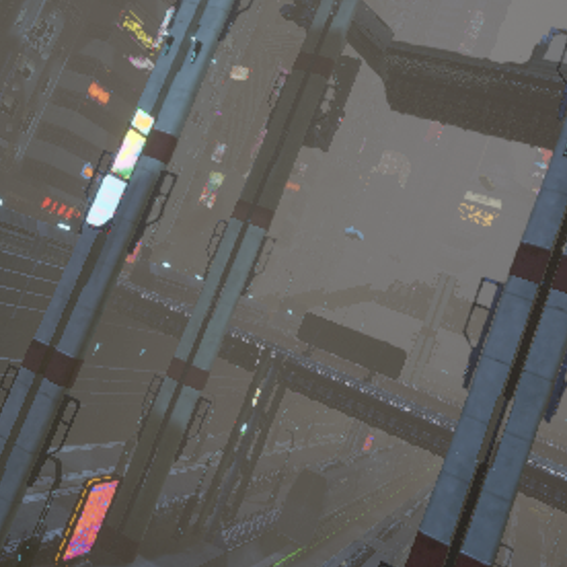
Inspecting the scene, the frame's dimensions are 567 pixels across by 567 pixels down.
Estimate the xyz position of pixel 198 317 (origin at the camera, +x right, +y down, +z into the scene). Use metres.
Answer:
(-4.42, 1.58, 35.23)

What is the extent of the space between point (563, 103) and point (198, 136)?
5467cm

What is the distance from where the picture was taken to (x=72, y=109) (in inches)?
2010

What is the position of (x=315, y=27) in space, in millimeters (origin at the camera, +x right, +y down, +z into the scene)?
(1829, -14480, 35681)

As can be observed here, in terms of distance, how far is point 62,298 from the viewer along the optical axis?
2524 cm

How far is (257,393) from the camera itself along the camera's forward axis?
4420cm

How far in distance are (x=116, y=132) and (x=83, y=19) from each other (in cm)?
929

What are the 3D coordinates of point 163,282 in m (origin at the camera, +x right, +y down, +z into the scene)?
(-9.35, -0.38, 52.39)

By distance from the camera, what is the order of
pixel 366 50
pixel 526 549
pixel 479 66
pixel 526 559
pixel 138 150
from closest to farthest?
pixel 138 150 < pixel 479 66 < pixel 366 50 < pixel 526 559 < pixel 526 549

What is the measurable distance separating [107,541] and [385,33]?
3066 centimetres

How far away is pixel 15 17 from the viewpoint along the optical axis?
1806 inches

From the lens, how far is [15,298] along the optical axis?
127 feet

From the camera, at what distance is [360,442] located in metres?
69.3

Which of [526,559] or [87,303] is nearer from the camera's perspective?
[87,303]

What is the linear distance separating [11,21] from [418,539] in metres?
43.7

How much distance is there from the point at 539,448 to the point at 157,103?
52.1 m

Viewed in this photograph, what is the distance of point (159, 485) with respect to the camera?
113 feet

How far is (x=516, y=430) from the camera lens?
19.0 metres

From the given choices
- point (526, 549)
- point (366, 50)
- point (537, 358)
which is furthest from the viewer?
point (526, 549)

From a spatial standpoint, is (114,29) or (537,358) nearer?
(537,358)

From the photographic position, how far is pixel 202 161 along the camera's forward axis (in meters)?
75.8

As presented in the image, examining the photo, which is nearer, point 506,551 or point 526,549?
point 506,551

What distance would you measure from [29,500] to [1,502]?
45.4ft
